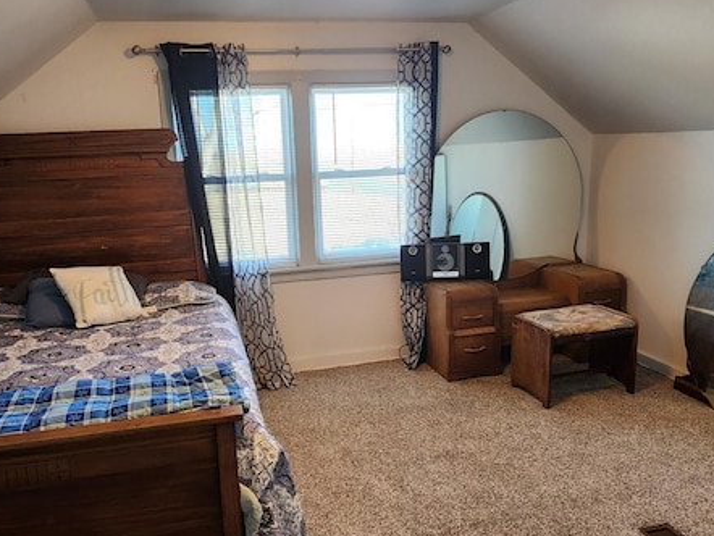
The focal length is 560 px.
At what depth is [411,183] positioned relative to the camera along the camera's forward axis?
12.0 ft

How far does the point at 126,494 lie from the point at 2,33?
2.00 metres

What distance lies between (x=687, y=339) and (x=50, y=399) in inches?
128

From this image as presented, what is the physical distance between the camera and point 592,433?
2864mm

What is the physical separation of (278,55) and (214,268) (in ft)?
4.43

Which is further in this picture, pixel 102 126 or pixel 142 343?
pixel 102 126

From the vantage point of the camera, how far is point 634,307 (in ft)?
12.3

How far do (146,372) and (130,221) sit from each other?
1.36 m

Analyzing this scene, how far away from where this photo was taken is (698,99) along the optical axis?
2.94 m

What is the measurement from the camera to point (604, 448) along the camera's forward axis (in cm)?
272

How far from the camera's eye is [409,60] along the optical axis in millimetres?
3516

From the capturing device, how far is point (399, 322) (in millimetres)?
3898

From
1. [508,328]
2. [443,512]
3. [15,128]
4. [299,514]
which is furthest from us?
[508,328]

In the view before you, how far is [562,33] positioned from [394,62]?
999 millimetres

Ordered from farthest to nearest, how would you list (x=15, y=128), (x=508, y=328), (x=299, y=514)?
(x=508, y=328)
(x=15, y=128)
(x=299, y=514)

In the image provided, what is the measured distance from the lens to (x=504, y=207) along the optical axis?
12.8 feet

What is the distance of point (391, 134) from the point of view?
3666 mm

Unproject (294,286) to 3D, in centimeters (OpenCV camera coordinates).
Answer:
(-41, 12, 365)

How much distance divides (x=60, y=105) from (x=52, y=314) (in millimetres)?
1210

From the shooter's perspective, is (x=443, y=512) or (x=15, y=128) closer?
(x=443, y=512)

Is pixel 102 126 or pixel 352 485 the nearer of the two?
pixel 352 485

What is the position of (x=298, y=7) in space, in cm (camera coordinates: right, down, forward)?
(-33, -144, 305)

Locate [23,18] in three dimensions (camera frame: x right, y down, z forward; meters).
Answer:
(-1.44, -1.07, 2.34)
